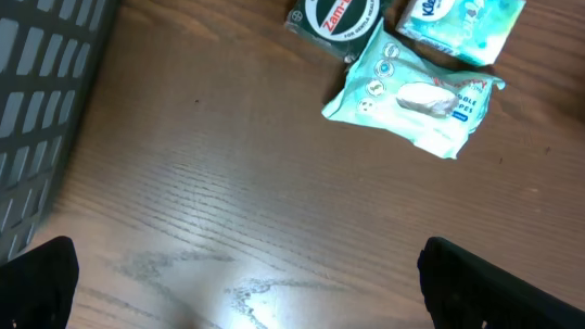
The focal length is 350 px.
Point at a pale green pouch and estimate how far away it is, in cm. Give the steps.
Location: (407, 97)
Endpoints: (349, 69), (476, 127)
Size in the image = √((476 − 349)² + (127 − 69)²) = 140 px
Physical size ≈ 10.3 cm
Depth = focal length × physical size / size in the image = 350 × 10.3 / 140 = 25.8 cm
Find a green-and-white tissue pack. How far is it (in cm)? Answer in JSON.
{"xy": [462, 12], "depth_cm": 25.8}
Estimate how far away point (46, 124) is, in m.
0.23
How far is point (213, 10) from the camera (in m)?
0.30
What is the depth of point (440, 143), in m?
0.27
